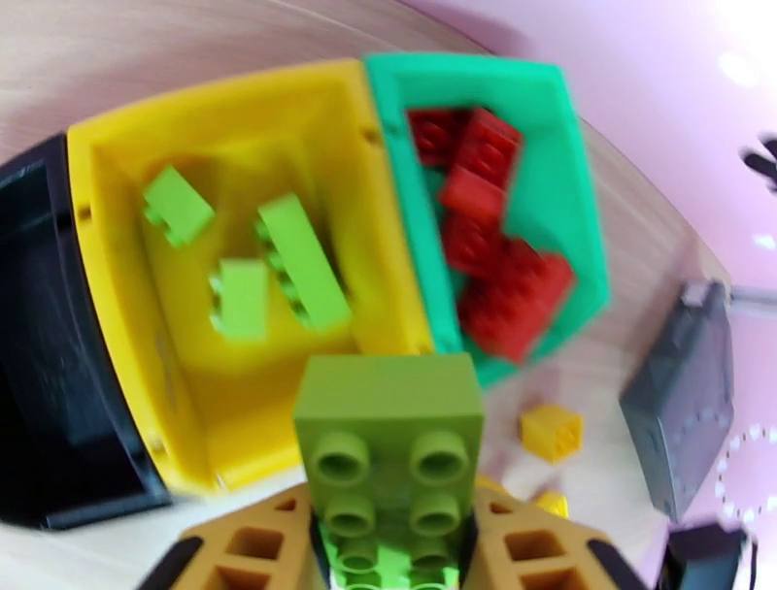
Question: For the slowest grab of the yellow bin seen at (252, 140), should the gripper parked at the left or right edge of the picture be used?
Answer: right

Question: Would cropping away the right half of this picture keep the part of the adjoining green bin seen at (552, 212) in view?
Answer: no

